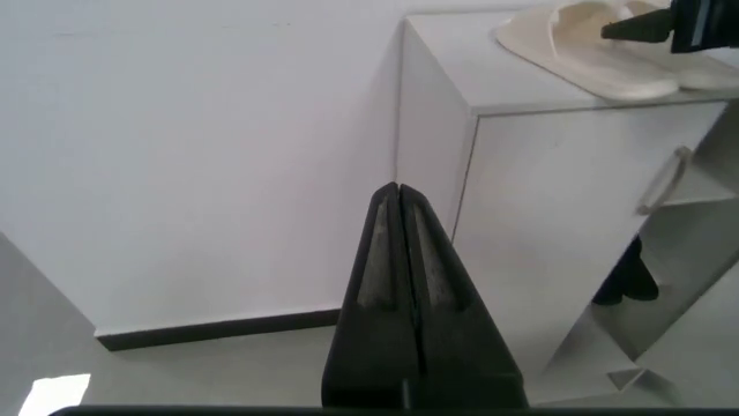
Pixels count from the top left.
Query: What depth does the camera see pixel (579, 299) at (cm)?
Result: 47.3 cm
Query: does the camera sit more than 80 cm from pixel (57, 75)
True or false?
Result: False
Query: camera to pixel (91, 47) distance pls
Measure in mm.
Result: 406 mm
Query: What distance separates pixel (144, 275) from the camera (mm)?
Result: 672 mm
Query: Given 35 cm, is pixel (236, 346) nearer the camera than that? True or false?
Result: False
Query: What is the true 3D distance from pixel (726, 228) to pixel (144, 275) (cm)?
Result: 90.6 cm
